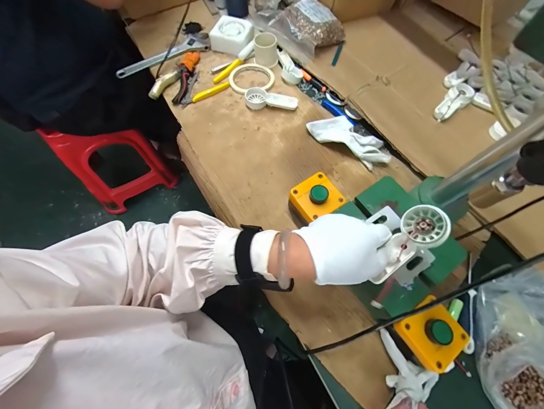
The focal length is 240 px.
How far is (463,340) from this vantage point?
0.996 ft

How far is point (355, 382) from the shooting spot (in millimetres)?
331

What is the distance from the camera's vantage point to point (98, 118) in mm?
711

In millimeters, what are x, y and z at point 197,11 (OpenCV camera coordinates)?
(-194, -501, 620)

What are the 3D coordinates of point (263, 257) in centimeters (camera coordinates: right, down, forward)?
(-1.0, 5.9, 26.4)

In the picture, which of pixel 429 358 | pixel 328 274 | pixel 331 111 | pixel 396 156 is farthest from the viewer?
pixel 331 111

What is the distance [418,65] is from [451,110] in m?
0.149

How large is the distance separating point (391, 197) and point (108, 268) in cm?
39.5

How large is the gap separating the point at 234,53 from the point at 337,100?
274 millimetres

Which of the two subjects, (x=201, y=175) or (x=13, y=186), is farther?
(x=13, y=186)

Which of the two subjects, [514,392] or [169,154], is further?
[169,154]

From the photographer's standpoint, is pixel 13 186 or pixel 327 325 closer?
pixel 327 325

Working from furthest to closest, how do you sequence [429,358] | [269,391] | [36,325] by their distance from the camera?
1. [269,391]
2. [429,358]
3. [36,325]

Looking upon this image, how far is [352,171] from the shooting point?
1.498 feet

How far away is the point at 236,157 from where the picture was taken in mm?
466

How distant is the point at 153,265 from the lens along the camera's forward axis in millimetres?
287

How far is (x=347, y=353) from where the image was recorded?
1.103ft

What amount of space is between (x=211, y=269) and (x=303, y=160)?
0.279m

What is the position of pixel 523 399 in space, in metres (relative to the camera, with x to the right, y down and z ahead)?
(0.334, 0.258, 0.317)

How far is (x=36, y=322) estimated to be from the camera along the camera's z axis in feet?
0.535

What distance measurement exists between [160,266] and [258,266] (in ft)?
0.382

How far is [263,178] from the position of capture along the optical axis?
45.2cm

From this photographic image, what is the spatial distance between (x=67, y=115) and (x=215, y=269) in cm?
73.4
